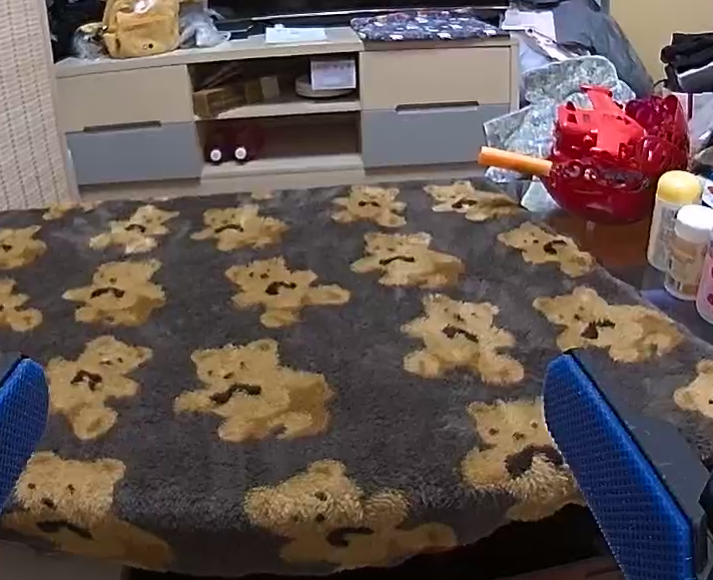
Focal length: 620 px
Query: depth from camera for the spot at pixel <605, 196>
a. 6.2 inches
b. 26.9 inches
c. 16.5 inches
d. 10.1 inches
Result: b.
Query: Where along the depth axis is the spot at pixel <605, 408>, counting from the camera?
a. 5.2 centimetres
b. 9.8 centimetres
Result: b.
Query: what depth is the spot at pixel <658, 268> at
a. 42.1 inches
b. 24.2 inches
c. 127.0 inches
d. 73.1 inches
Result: b.
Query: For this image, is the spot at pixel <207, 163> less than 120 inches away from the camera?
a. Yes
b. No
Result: a.
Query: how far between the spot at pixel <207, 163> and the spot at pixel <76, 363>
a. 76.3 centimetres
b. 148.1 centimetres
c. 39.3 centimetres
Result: b.
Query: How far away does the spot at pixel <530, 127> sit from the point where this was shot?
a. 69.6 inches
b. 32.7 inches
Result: a.
